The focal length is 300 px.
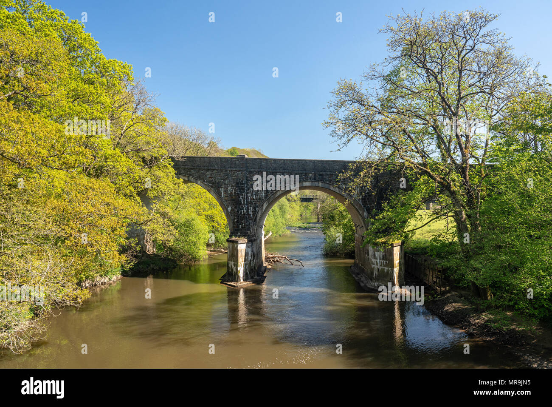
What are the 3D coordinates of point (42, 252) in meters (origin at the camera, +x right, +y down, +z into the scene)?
(-9.05, 1.91, 11.64)

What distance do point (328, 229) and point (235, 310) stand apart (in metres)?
18.7

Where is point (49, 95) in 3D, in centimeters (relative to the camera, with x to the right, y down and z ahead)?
(-999, -476, 1326)

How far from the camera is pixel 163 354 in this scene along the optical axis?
440 inches

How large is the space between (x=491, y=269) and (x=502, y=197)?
2716 mm

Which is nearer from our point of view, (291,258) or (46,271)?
(46,271)

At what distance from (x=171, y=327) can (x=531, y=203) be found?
14895mm

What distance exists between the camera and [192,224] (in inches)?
1035

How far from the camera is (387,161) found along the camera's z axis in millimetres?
14445

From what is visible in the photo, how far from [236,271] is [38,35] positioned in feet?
54.6

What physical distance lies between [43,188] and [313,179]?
1464 centimetres

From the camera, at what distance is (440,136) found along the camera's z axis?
13516mm

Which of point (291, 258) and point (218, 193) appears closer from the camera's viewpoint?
point (218, 193)

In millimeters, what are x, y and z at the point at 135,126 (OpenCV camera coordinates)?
(-9258, -5070, 19828)

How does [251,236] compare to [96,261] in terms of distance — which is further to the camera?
[251,236]

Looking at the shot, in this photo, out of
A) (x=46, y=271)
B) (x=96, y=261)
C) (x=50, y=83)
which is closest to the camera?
(x=46, y=271)

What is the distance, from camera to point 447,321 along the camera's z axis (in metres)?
14.2

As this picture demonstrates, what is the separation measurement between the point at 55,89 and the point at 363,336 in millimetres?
17617

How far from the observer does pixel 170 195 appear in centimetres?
2188

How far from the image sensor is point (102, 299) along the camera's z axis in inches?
702

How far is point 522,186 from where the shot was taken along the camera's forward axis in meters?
10.2

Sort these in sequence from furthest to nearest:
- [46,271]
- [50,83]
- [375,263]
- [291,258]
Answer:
[291,258]
[375,263]
[50,83]
[46,271]

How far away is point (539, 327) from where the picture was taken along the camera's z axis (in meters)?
11.4
